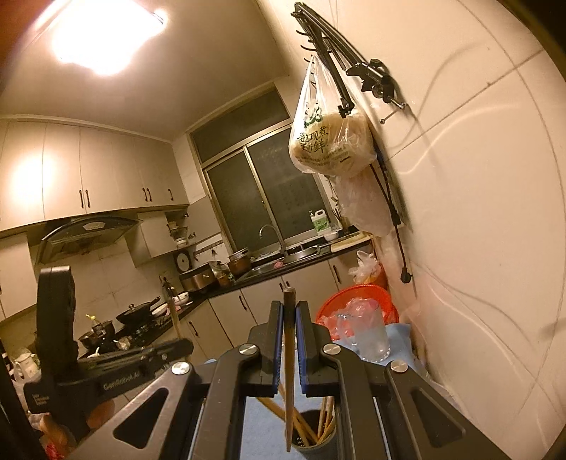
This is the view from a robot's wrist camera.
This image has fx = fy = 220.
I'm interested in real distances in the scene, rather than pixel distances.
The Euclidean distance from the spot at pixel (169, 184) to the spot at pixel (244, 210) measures 0.874 m.
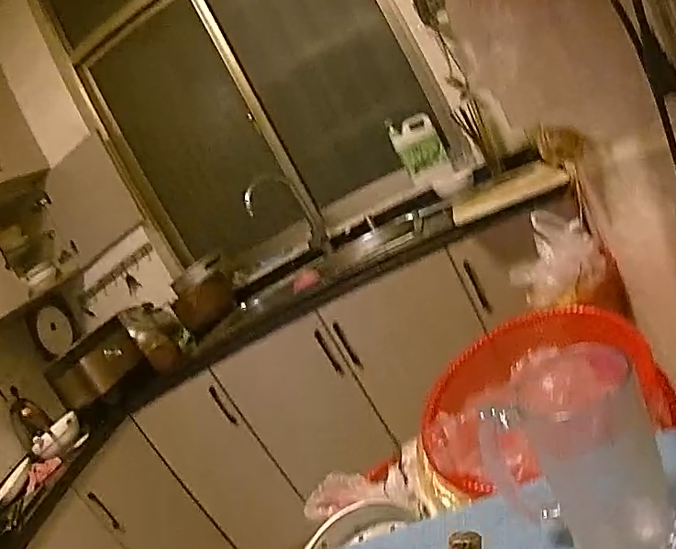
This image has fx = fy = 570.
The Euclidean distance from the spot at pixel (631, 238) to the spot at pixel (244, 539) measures 1.547 m.
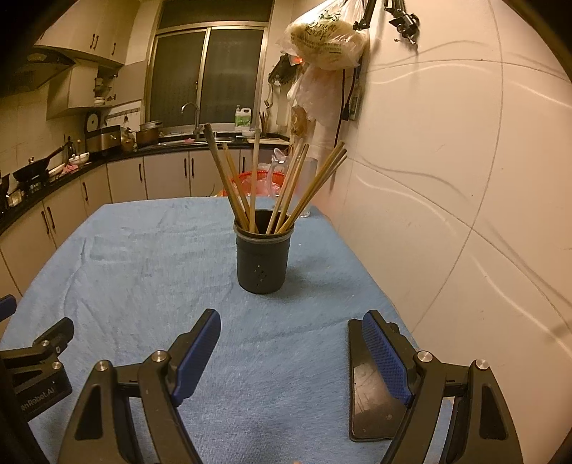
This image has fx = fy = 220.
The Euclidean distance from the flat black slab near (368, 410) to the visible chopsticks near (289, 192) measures 0.296 m.
